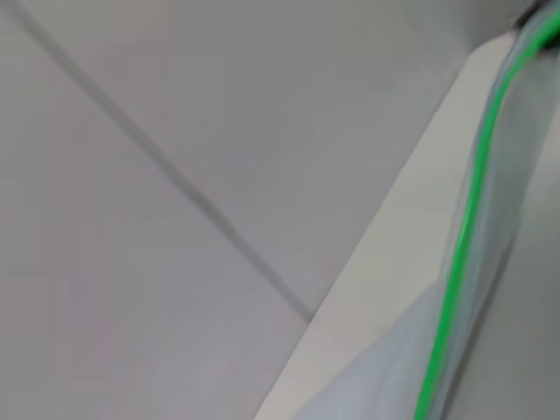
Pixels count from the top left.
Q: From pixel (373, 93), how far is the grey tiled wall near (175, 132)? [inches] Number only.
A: 10.4
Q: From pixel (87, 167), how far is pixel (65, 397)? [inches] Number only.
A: 5.9
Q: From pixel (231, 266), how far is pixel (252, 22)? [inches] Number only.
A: 8.8
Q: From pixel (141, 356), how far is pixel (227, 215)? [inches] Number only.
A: 5.2
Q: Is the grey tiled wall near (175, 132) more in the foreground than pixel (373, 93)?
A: Yes
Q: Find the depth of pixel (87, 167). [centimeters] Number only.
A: 36.6
